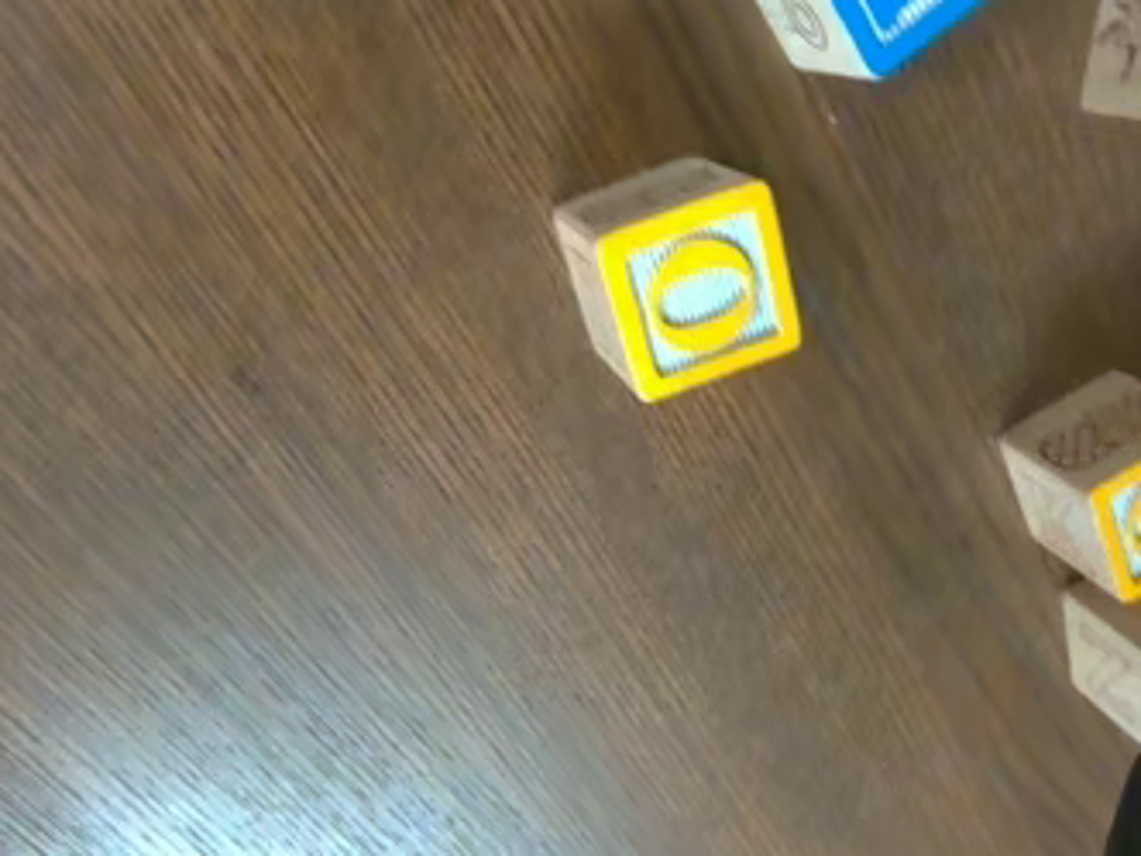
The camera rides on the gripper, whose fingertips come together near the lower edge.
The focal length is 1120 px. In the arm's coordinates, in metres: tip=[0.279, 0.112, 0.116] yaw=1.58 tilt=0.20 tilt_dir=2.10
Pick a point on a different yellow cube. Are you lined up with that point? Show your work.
Different yellow cube: pixel (695, 276)
Where the gripper would land: (372, 396)
Offset right in the image ≈ 0.051 m
Offset up in the image ≈ 0.028 m
Image right, in the arm's axes = (cos(yaw), sin(yaw)) = (cos(1.58), sin(1.58)) = (-0.009, 1.000)
Image up, in the arm's axes = (-sin(yaw), cos(yaw)) = (-1.000, -0.009)
Move = offset right * image right + offset up * image up = 0.051 * (-0.009, 1.000) + 0.028 * (-1.000, -0.009) = (-0.028, 0.051) m
Target = tip + move = (0.279, 0.112) + (-0.028, 0.051) = (0.251, 0.163) m
Distance to move = sqrt((-0.028)^2 + 0.051^2) = 0.058 m
Lined up (within 0.02 m)? 0.058 >= 0.02, so no
